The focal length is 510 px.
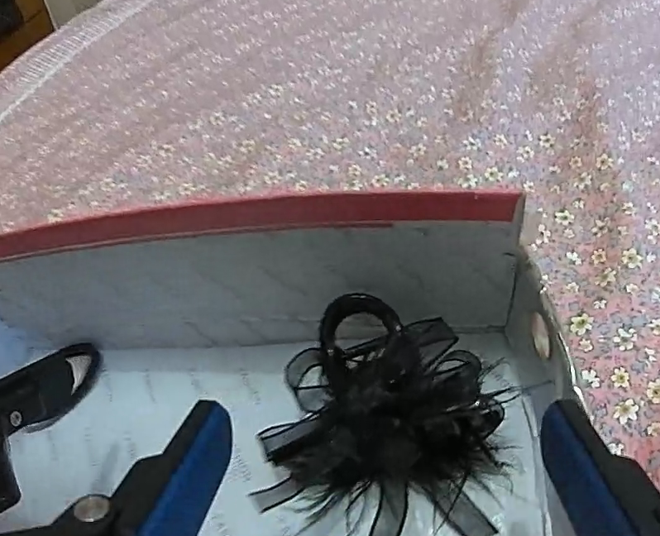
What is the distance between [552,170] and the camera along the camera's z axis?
0.270 metres

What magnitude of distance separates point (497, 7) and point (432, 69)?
0.169 meters

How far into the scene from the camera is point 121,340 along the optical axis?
0.805 feet

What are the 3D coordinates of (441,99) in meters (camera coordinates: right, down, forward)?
(0.078, -0.121, 0.343)

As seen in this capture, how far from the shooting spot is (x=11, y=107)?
562mm

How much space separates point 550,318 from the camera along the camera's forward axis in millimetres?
148

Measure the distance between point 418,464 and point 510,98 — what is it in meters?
0.265

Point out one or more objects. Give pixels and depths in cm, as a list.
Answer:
- pink floral bedspread (548, 50): 37.5 cm

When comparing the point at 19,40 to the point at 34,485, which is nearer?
the point at 34,485

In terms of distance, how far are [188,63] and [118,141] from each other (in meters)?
0.149

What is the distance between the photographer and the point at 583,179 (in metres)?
0.257

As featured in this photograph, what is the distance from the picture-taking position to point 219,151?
1.153 ft

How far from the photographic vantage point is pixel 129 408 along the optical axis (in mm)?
223

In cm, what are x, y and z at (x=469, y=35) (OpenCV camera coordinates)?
(12.3, -21.3, 41.7)

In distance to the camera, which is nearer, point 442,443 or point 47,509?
point 442,443

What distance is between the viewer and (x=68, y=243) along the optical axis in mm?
192

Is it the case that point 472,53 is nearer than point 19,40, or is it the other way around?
point 472,53

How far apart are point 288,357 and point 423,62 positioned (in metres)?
0.283
